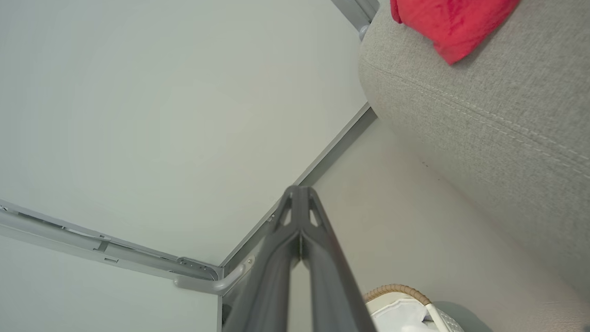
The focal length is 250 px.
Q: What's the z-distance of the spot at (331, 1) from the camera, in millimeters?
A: Approximately 592 mm.
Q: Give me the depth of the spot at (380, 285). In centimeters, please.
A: The spot at (380, 285) sits about 54.0 cm away.
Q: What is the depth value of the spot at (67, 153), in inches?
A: That's 25.1 in.
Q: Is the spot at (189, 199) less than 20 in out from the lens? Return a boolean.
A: False
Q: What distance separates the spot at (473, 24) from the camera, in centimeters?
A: Maybe 19.5 cm.
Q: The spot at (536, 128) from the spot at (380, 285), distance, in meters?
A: ~0.472 m
